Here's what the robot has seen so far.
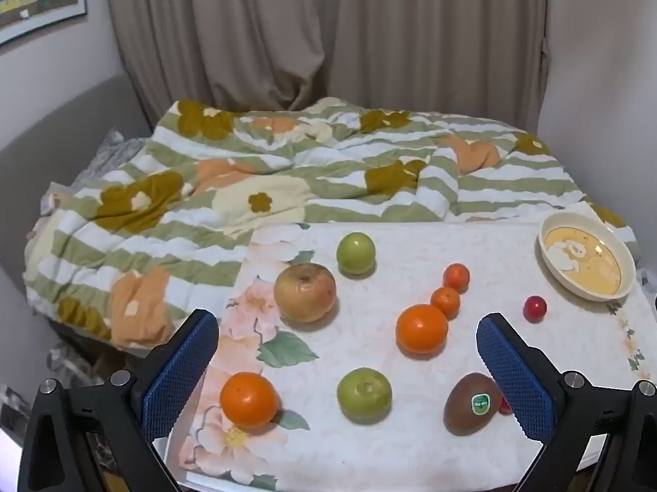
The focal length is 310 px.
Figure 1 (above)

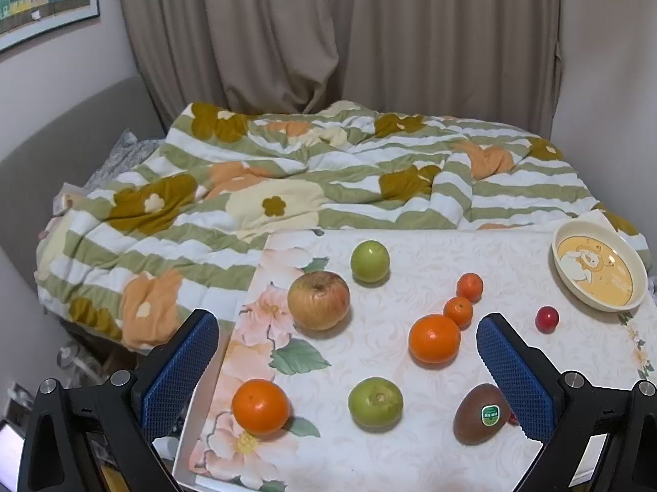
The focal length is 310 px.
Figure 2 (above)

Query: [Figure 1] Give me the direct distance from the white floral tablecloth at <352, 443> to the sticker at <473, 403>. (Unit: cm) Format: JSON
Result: {"result_cm": 12.3}
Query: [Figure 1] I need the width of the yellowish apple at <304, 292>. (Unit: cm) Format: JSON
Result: {"result_cm": 6.9}
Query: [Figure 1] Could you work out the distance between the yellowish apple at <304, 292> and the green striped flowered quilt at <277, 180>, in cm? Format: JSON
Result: {"result_cm": 59.5}
